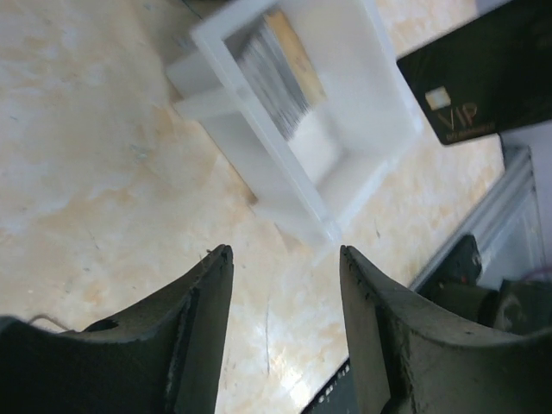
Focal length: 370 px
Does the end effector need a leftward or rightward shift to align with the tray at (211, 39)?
Left
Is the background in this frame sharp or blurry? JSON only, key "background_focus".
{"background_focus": "blurry"}
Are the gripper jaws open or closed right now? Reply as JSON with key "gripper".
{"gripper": "open"}
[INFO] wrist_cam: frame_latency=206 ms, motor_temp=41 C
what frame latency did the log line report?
The log line reported a frame latency of 206 ms.
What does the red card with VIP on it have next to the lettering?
The VIP card is black, not red, and it has a small light-coloured chip-like square by the lettering.
